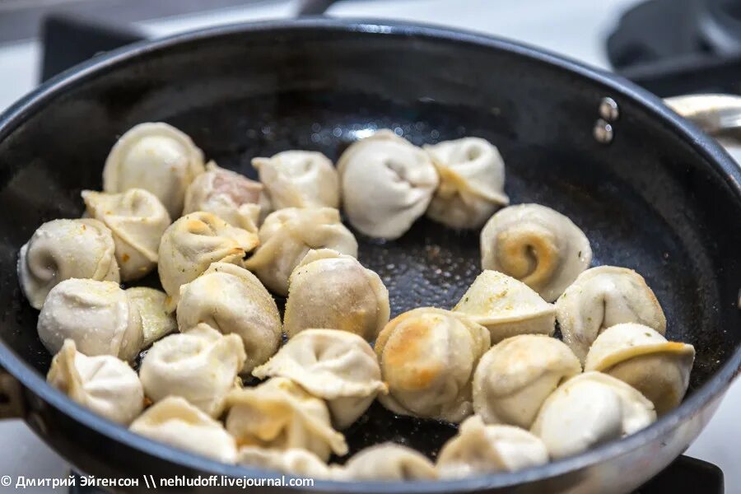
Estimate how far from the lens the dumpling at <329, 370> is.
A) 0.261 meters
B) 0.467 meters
B

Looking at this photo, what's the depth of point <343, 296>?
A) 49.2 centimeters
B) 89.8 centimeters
A

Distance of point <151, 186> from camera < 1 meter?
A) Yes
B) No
A

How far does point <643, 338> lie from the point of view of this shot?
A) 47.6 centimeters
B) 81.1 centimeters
A

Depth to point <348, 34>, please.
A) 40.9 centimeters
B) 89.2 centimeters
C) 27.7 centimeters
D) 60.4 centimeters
D

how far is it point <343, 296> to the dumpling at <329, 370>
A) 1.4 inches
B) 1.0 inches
A

